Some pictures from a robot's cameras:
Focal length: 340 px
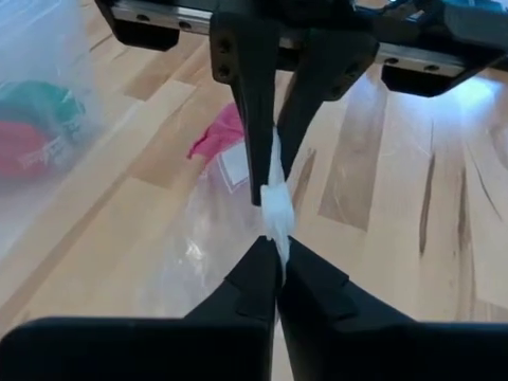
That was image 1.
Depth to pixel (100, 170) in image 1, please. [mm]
~321 mm

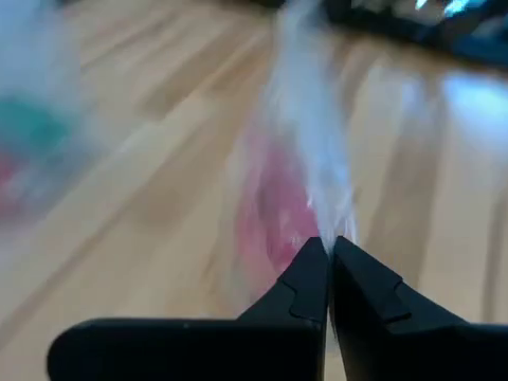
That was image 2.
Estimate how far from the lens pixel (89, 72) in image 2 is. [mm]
~399 mm

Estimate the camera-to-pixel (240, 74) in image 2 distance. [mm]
~407 mm

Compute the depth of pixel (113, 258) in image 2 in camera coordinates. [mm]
~250 mm

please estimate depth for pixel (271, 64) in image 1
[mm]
~150 mm

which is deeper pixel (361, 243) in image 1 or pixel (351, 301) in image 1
pixel (361, 243) in image 1

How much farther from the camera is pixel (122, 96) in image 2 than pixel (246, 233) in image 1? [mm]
79 mm

